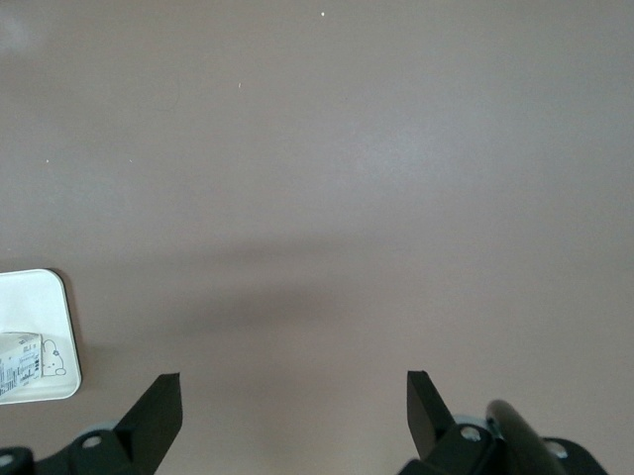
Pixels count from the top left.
In this image, the depth of pixel (209, 62) is roughly 557 millimetres.
As for pixel (482, 243) and pixel (137, 445), the farther away is pixel (482, 243).
Relative to the camera, pixel (194, 429) sits at a depth of 640 millimetres.
From the lens, pixel (452, 210) is about 565 millimetres away.
The depth at pixel (385, 111) is 552 millimetres.
